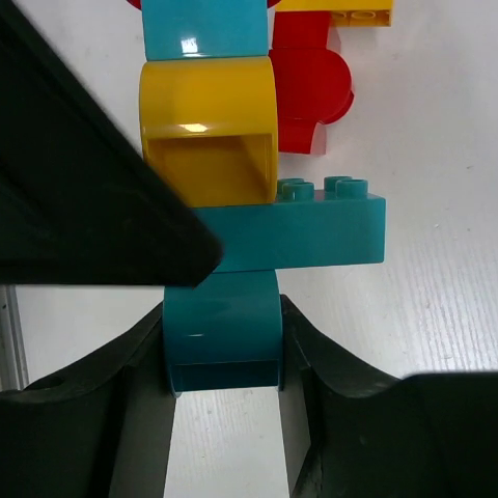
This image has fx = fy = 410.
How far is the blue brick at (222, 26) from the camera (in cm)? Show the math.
Physical size: about 3.1 cm
Edge pixels: (144, 30), (267, 25)
Size in pixels = sqrt((267 - 144)^2 + (30 - 25)^2) = 123 px
Distance from the camera = focal length * physical size / size in pixels = 410 * 3.1 / 123 = 10.3 cm
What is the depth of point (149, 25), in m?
0.101
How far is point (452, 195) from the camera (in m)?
0.257
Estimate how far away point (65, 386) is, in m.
0.072
